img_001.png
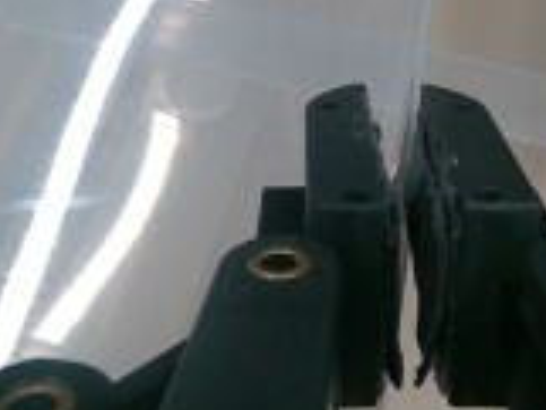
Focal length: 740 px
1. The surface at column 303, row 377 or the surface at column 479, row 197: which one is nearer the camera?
Pretty sure it's the surface at column 303, row 377.
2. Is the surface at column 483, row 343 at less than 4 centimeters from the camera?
no
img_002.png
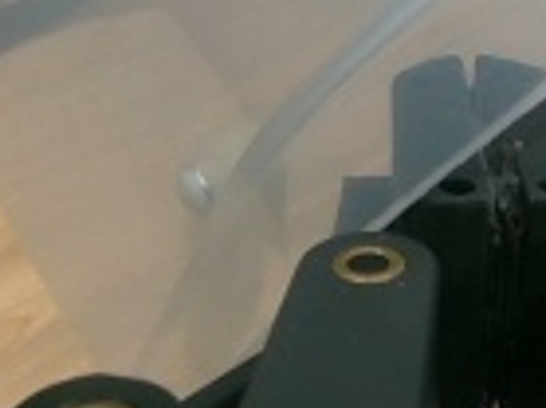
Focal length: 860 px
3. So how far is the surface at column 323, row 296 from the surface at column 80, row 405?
Straight line: 2.1 centimeters.
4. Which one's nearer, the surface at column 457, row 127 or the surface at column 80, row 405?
It looks like the surface at column 80, row 405 is nearer.
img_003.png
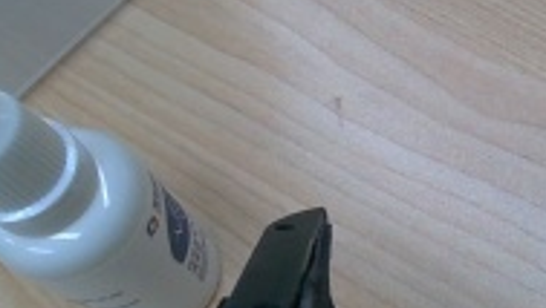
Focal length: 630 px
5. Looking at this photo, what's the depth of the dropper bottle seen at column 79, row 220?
Close to 11.7 centimeters.
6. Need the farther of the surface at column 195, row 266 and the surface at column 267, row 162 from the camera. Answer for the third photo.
My answer is the surface at column 267, row 162.
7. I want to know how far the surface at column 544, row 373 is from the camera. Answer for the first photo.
About 7.4 centimeters.
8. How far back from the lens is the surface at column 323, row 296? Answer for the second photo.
Depth: 7.4 centimeters.
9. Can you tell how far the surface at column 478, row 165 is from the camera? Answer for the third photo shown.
The depth is 16.1 centimeters.
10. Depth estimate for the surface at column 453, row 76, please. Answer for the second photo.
It's roughly 9.4 centimeters from the lens.
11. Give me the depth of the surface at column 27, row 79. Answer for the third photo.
It's about 20.9 centimeters away.
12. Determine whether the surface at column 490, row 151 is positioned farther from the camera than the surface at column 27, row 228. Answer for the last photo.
yes
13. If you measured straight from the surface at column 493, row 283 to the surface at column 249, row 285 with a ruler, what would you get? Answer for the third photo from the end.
Straight line: 2.9 centimeters.
